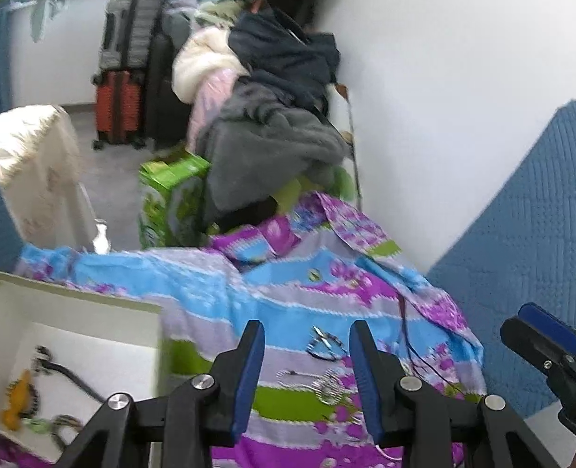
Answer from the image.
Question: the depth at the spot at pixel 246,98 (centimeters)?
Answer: 66.9

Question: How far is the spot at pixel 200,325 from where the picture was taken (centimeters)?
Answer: 35.0

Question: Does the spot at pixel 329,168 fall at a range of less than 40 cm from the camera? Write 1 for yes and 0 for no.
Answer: 0

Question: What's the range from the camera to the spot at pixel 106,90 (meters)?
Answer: 1.080

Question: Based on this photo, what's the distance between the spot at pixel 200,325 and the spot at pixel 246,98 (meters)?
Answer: 0.559

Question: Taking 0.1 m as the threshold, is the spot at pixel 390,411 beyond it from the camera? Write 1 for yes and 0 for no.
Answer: 0

